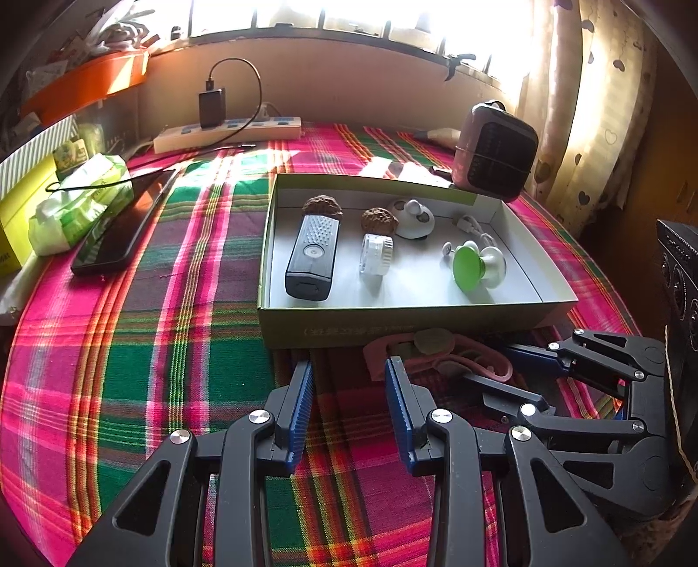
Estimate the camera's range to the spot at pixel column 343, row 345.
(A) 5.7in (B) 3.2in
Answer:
(A)
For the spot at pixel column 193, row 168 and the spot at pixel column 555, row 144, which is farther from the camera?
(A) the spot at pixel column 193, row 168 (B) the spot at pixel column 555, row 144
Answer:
(B)
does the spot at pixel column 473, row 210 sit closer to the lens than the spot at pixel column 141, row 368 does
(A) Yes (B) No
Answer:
(B)
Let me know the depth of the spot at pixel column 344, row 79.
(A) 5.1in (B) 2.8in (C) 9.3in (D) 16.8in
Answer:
(D)
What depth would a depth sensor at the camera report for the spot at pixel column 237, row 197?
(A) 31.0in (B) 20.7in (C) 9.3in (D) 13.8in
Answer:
(C)
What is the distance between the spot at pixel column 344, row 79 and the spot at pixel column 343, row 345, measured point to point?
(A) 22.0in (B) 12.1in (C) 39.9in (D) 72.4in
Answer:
(A)
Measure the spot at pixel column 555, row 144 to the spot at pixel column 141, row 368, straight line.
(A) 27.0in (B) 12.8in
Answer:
(A)
